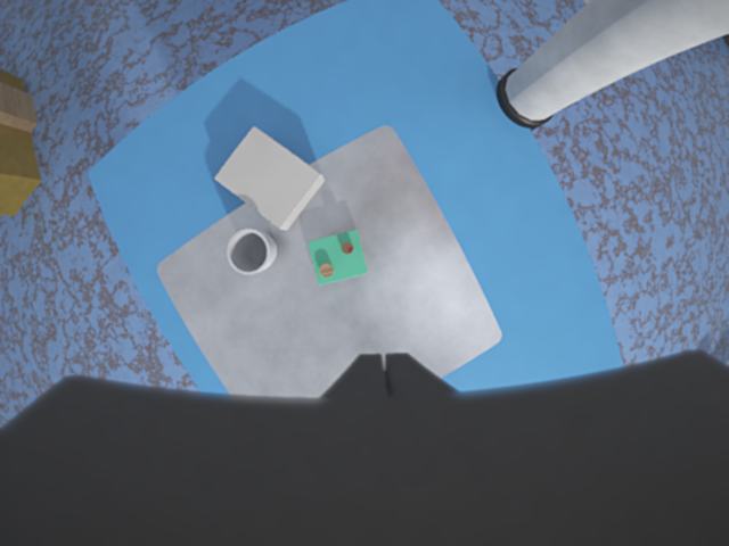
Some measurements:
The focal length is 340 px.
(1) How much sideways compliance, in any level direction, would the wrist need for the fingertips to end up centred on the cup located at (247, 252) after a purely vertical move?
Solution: 12 cm
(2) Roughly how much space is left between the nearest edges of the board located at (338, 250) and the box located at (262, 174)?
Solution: 3 cm
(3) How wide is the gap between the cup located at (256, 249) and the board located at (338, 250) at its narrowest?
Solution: 4 cm
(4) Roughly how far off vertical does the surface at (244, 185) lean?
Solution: 90 deg
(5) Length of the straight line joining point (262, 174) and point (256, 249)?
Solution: 10 cm
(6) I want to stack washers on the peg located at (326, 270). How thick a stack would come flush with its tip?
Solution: 1 cm
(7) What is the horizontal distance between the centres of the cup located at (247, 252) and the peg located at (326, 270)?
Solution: 9 cm
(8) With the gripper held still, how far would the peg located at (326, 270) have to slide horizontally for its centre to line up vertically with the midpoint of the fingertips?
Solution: 4 cm
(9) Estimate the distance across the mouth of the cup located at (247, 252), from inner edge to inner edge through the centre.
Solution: 4 cm
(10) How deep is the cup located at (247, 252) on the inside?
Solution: 6 cm
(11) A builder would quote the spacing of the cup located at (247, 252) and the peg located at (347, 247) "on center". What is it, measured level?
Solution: 11 cm
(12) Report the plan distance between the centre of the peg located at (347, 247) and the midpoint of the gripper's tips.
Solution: 3 cm
